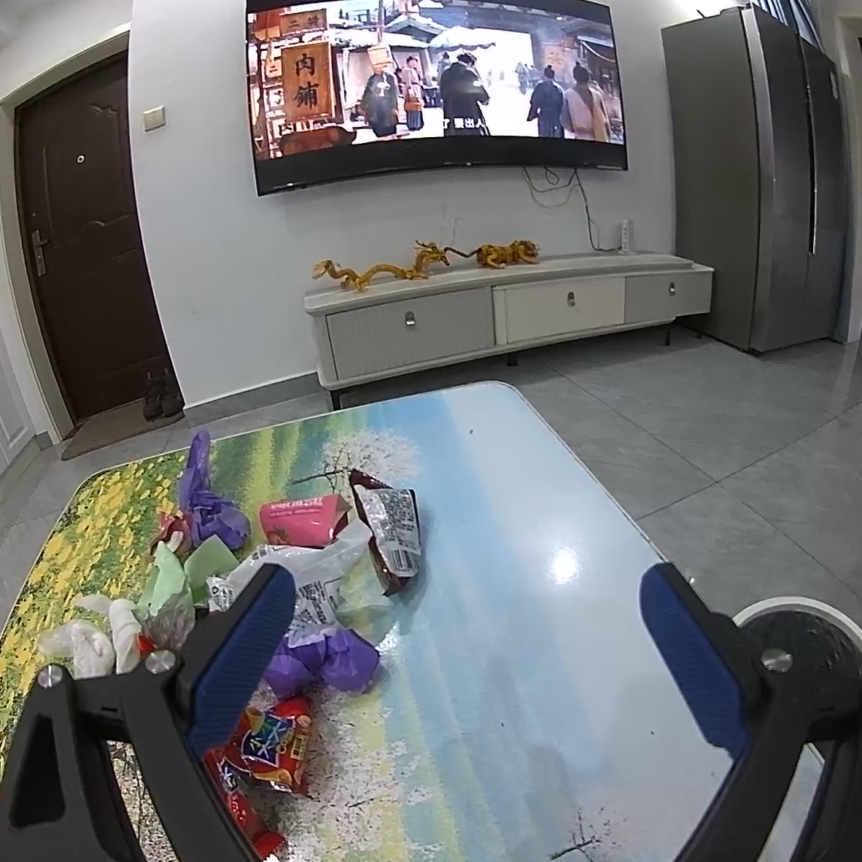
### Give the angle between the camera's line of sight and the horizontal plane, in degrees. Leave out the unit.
29

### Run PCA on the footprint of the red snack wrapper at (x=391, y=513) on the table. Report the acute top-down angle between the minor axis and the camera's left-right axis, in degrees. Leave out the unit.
15

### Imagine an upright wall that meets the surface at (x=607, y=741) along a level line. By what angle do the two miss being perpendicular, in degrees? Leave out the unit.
0

